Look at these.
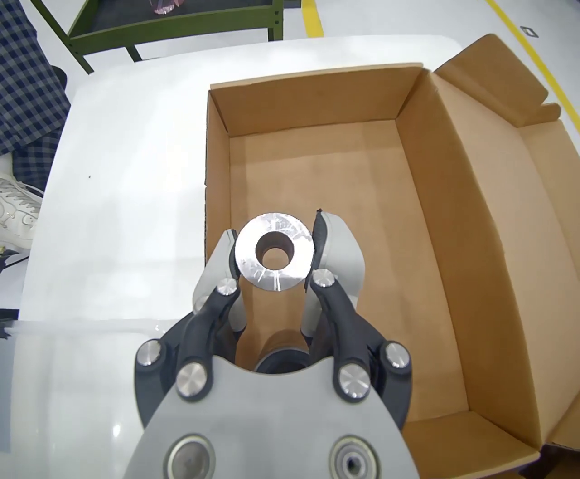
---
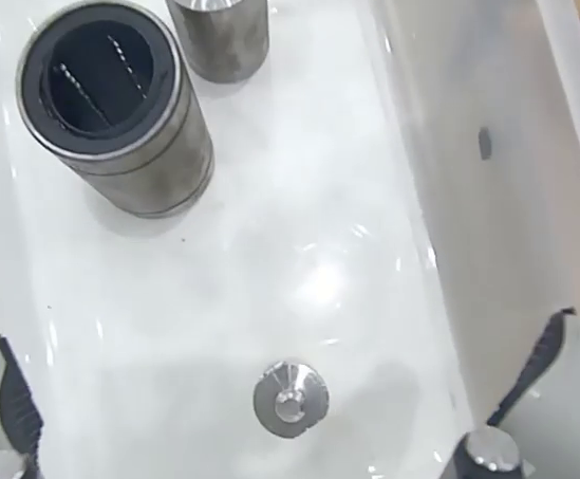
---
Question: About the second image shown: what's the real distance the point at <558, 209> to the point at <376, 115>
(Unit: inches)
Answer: About 4.2 inches.

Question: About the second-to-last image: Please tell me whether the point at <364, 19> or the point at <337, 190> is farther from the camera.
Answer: The point at <364, 19>.

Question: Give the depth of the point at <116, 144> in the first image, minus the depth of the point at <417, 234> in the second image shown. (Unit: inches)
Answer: 2.3 inches.

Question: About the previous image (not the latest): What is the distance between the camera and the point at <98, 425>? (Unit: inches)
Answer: About 7.1 inches.

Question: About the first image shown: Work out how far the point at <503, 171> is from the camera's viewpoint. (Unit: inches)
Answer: About 7.3 inches.

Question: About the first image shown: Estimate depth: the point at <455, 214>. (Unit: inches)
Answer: About 7.1 inches.

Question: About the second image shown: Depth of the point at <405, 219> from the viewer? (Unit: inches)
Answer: About 8.5 inches.

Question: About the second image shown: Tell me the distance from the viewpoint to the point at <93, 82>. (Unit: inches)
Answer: About 6.8 inches.

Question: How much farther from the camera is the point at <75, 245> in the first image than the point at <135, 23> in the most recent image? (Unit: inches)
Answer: 3.1 inches.

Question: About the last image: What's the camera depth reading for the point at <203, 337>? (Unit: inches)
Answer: About 8.1 inches.

